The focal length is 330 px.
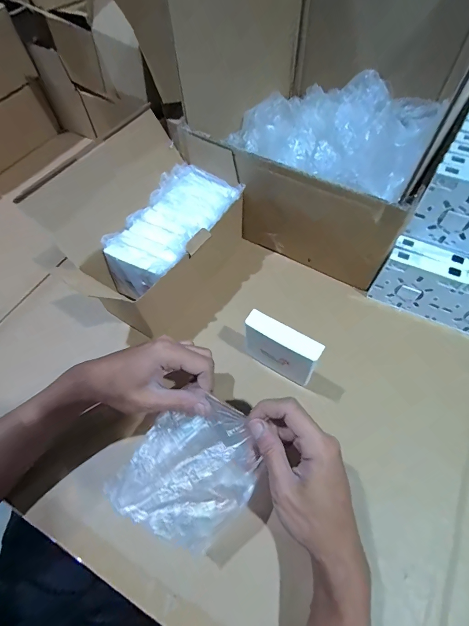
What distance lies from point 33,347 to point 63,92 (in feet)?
1.614

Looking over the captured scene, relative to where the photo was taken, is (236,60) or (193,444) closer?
(193,444)

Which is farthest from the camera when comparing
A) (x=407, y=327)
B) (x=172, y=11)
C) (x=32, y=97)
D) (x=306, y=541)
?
(x=32, y=97)

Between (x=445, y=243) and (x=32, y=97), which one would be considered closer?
(x=445, y=243)

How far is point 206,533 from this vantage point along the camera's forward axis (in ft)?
0.914

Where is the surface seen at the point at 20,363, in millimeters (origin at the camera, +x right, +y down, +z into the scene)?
(-283, 67, 435)

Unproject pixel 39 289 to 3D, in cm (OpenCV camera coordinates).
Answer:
(-28.3, -3.5, 47.8)

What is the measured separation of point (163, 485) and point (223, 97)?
534 mm

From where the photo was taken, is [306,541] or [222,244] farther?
[222,244]

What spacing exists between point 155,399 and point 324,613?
212 mm

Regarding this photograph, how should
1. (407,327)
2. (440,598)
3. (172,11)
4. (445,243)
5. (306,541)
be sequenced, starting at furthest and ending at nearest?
(407,327) > (445,243) > (172,11) > (440,598) > (306,541)

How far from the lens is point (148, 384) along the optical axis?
313 millimetres

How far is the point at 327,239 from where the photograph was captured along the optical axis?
44.1cm

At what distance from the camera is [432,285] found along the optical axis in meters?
0.398

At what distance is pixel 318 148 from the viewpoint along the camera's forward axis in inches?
17.91

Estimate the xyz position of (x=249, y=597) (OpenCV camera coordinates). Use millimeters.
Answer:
(14, 260, 301)

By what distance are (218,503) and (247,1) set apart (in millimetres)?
573

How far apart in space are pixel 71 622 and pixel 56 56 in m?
0.791

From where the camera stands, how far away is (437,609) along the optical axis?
11.53 inches

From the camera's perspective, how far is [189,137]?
43.7cm

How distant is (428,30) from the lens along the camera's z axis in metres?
0.469

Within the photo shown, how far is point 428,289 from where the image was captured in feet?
1.335

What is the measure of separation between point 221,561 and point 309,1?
0.742 metres
